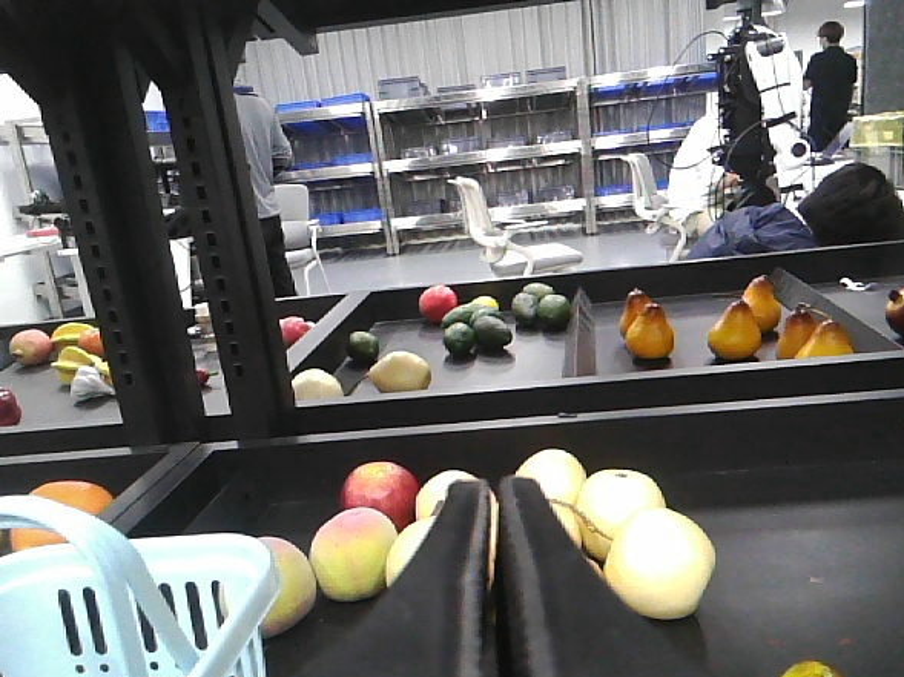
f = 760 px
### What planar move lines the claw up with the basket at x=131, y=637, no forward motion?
It needs 14.2 cm left and 14.8 cm down.

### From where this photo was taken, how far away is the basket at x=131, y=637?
Close to 30.7 cm.

